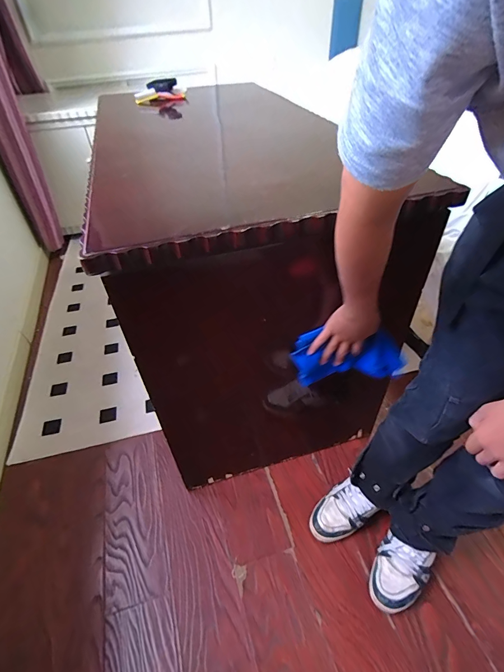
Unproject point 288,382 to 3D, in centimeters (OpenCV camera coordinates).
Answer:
(11.8, 14.9, 111.2)

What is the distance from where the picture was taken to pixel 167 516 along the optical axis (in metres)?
0.91

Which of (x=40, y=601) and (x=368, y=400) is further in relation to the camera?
(x=368, y=400)

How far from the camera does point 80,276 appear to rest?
5.479 ft

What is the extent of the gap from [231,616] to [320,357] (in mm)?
600

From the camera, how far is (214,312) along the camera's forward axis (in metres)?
1.06

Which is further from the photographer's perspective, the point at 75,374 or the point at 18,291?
the point at 18,291

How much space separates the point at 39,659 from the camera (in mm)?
719

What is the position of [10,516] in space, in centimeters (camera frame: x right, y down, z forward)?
(-62.0, 46.3, 88.7)

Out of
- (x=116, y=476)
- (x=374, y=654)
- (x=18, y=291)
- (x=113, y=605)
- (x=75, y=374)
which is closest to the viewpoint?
(x=374, y=654)

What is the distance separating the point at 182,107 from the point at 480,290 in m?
1.13

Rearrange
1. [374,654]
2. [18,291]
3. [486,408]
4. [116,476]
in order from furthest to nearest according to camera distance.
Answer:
[18,291] > [116,476] > [374,654] > [486,408]

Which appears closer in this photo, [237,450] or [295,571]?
[295,571]

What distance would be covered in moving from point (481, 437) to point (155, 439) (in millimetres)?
864

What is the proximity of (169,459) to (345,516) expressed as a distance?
0.51 meters

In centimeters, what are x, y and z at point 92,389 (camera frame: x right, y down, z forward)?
(-56.3, 18.8, 121.5)

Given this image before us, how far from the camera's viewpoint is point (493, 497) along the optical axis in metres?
0.56

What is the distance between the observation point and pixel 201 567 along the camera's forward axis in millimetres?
826

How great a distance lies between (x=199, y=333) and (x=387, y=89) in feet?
2.94

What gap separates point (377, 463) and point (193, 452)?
504 millimetres

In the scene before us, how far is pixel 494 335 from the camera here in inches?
18.01

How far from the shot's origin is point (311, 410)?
3.532ft

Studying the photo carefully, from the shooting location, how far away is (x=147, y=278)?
932 mm
